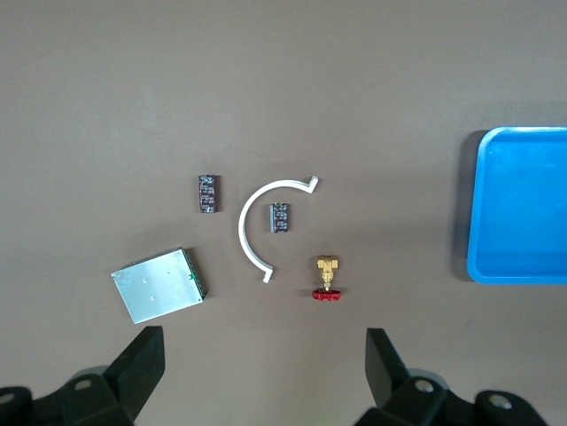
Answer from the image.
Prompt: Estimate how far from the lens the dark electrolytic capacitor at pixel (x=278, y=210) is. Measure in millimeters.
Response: 565 millimeters

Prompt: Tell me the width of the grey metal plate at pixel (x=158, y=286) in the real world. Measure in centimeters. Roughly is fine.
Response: 13 centimeters

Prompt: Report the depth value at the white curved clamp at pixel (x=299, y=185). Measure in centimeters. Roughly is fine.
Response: 56 centimeters

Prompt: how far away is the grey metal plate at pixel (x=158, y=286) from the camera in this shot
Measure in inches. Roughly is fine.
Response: 23 inches

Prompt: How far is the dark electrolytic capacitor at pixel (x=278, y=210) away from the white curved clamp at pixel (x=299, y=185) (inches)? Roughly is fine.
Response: 2 inches

